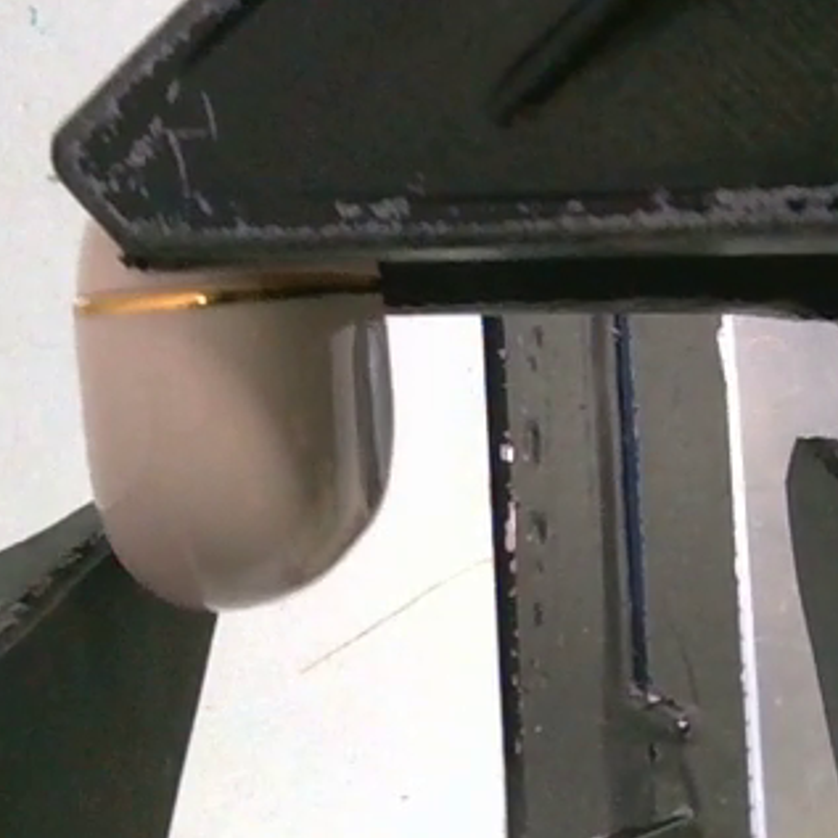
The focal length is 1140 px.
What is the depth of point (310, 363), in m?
0.099
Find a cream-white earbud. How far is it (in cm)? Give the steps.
Position in the image: (228, 352)
Opposite edges: (228, 271), (245, 604)
Apparent size = sqrt((245 - 228)^2 + (604 - 271)^2) = 333 px
Actual size ≈ 3.0 cm
Distance from the camera = focal length * actual size / apparent size = 1140 * 3.0 / 333 = 10.3 cm
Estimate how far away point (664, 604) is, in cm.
41.5
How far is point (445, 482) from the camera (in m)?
0.357
